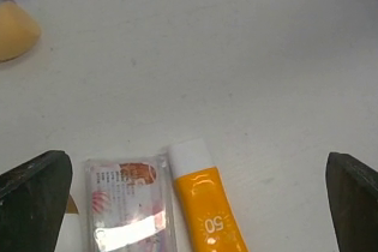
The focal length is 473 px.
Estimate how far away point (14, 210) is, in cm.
11.1
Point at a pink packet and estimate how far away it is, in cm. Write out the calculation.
Pixel: (130, 236)
Opposite edges: (91, 240), (173, 232)
Span in the image = √((173 - 91)² + (240 - 232)²) = 82 px
Real span ≈ 6.0 cm
Distance = focal length · real span / span in the image = 473 · 6.0 / 82 = 34.6 cm
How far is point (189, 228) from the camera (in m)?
0.357
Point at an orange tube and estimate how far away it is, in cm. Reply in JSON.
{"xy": [211, 232], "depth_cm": 35.2}
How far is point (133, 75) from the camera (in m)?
0.406
